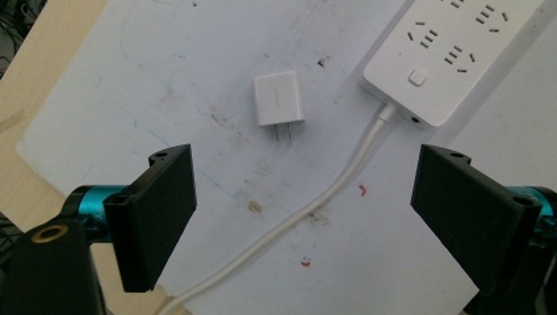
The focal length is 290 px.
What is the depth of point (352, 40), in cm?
29.0
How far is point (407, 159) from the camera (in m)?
0.283
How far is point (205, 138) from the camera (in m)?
0.312
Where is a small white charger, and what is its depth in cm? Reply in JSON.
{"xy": [280, 99], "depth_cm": 27.5}
